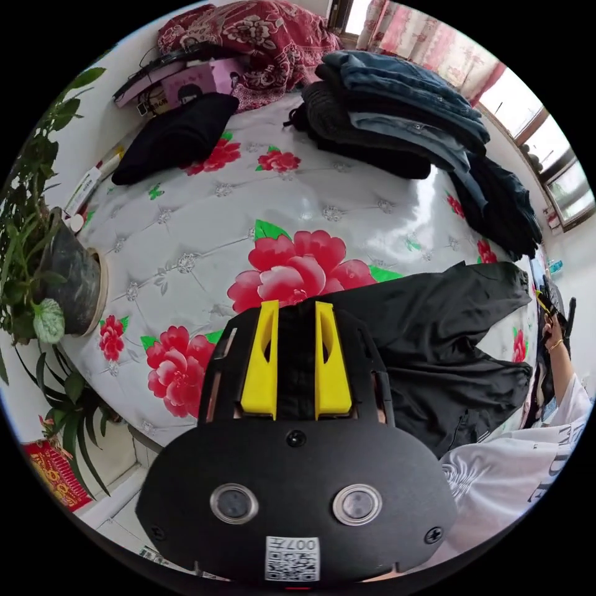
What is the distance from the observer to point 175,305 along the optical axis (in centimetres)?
23.3

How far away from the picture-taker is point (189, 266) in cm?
24.5

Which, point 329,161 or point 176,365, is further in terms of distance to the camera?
point 329,161

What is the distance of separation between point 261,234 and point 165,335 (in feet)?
0.73

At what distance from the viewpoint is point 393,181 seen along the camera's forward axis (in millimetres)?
323

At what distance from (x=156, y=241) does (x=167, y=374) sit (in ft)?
0.77

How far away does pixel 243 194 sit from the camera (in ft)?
0.90

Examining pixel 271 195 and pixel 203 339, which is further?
pixel 271 195

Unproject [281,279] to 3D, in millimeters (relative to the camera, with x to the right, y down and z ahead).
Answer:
(-26, -35, 254)

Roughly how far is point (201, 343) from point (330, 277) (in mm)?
216

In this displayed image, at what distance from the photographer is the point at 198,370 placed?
22.0 cm

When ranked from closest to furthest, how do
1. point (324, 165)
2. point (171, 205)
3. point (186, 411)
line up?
point (186, 411) < point (171, 205) < point (324, 165)

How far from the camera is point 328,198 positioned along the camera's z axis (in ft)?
0.95

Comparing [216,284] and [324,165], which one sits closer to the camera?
[216,284]

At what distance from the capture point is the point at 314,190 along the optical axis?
0.29 metres

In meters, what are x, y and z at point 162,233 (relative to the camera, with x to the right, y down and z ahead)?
(-0.254, -0.128, 0.250)

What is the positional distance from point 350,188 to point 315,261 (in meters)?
0.19

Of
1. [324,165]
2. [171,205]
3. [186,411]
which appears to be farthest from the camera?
[324,165]

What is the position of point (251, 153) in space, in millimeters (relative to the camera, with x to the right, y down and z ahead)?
(-107, -333, 297)

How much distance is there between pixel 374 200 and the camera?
0.30 meters

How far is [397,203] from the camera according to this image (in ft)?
1.01

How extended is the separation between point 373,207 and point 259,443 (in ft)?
1.25

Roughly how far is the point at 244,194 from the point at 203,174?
0.424 feet
